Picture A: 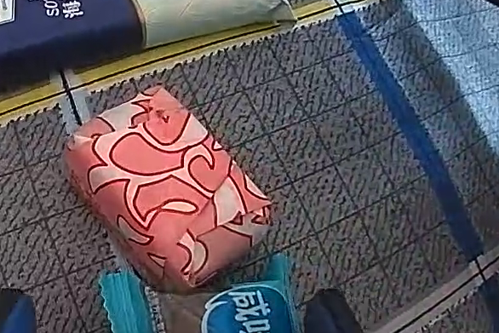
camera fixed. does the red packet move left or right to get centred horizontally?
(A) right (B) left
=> (A)
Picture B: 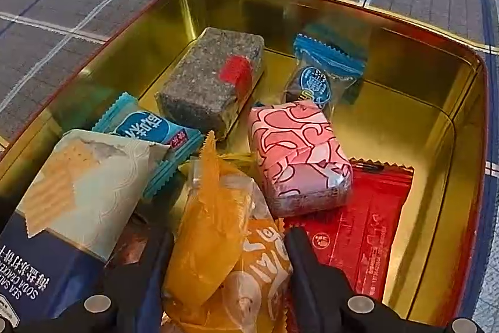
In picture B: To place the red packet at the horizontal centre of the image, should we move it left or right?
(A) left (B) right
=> (A)
